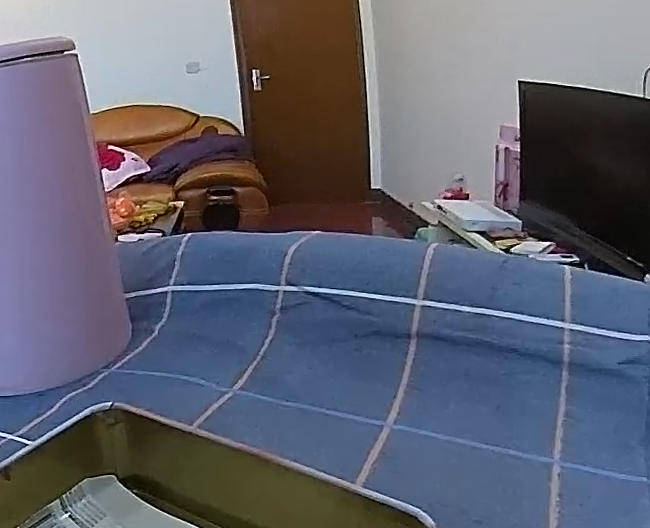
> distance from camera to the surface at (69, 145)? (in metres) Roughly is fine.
Around 0.34 metres.
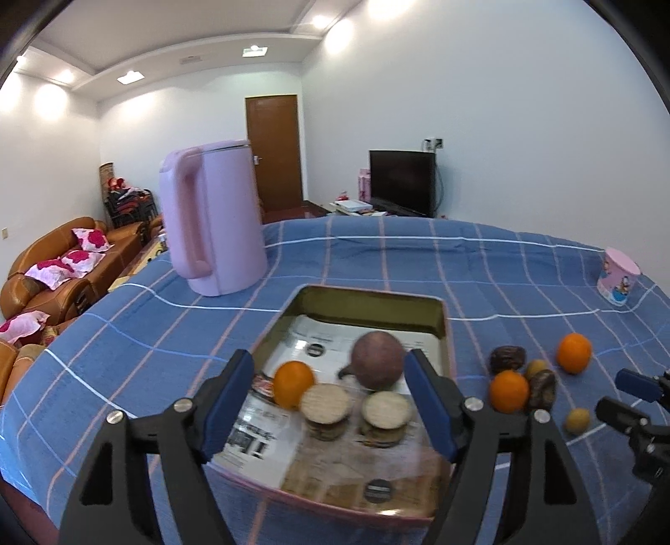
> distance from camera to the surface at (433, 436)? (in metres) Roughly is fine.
Around 0.07 metres.
